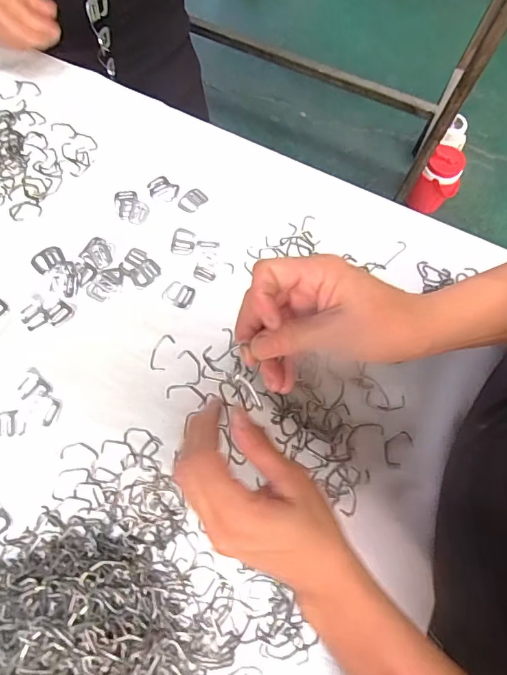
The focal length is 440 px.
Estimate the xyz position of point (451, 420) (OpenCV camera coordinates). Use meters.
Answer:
(0.192, 0.080, 0.427)

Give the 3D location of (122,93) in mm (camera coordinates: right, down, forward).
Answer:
(-169, -315, 553)

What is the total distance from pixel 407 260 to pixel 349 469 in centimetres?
23.8

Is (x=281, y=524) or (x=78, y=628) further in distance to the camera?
(x=78, y=628)

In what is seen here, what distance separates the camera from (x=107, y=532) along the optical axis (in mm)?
391

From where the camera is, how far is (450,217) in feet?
4.605

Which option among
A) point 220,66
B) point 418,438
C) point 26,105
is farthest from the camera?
point 220,66

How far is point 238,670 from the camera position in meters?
0.363

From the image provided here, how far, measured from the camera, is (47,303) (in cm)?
45.7

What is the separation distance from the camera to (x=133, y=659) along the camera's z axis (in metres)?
0.340

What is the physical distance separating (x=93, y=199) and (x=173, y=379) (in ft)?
0.779

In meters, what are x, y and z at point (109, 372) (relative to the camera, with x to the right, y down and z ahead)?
(-0.144, 0.034, 0.439)

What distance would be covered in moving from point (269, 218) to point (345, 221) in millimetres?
88

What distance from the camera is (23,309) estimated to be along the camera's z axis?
0.453m

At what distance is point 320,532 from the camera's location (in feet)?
0.821

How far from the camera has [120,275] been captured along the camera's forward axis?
46.9cm

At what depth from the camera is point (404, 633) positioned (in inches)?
9.72

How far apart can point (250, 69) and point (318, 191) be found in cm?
130.1

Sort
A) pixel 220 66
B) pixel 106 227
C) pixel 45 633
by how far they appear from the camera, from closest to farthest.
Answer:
pixel 45 633 < pixel 106 227 < pixel 220 66

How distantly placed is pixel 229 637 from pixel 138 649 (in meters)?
0.073

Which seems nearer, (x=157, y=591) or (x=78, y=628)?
(x=78, y=628)

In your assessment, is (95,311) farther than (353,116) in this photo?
No

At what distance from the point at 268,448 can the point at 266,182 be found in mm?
363
